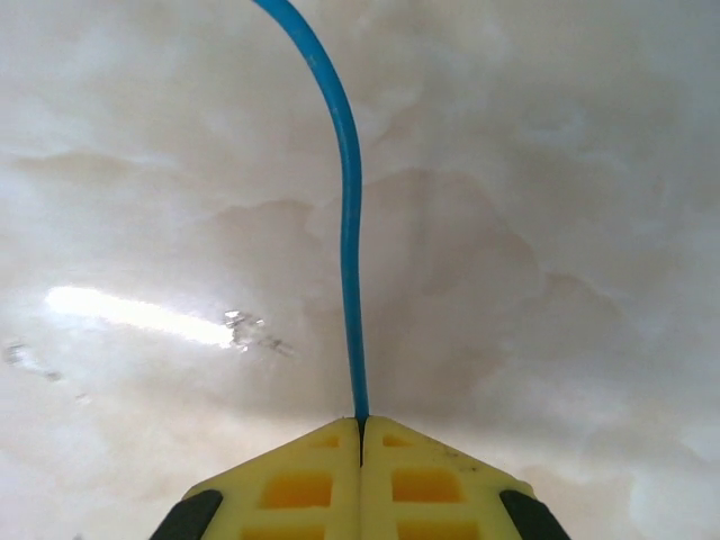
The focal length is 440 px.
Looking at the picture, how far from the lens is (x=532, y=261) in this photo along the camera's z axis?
9.2cm

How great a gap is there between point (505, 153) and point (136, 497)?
0.119m

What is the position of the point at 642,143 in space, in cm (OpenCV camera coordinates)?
(5.5, -2.6, 8.5)

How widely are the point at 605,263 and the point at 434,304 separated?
0.121 ft

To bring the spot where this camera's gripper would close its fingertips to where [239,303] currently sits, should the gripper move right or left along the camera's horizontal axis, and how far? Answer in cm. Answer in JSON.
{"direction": "left", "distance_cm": 2.7}

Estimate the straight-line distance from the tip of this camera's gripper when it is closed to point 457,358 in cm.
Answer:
2.7

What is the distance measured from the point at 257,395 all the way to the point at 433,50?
81 mm

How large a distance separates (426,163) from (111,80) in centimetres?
6.1

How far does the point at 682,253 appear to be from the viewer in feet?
0.301

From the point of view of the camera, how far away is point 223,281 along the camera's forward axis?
0.307ft

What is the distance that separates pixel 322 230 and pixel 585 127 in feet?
0.180

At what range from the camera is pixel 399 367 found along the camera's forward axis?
10.0 centimetres

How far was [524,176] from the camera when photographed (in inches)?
3.43

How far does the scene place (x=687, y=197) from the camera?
88 millimetres

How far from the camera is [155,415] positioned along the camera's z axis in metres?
0.103

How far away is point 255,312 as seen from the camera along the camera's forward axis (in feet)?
0.313

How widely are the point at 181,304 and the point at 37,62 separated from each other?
0.171ft

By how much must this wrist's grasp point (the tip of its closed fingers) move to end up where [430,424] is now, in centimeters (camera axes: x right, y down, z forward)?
(1.6, 0.0, 1.1)

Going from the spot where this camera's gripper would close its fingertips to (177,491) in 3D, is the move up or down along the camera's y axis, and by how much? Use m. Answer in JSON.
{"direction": "down", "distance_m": 0.019}

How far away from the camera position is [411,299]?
95 mm

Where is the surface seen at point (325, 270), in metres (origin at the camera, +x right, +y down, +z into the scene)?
(-0.007, -0.001, 0.093)

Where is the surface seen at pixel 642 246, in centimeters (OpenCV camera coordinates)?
(5.9, -0.6, 9.1)
